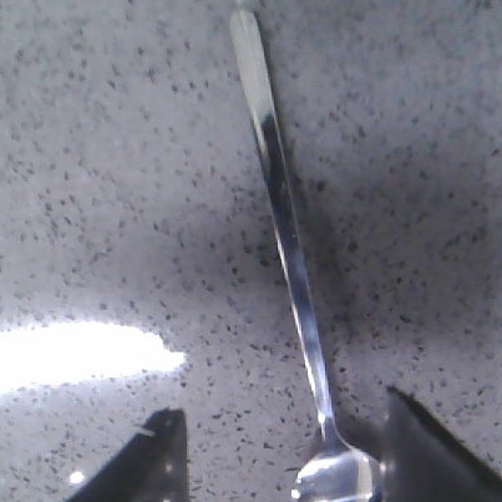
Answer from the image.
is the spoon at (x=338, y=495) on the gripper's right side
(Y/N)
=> Y.
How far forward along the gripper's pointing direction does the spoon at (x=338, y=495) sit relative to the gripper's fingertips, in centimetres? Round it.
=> 7 cm.
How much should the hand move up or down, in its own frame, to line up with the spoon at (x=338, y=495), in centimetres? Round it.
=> Down: 7 cm.
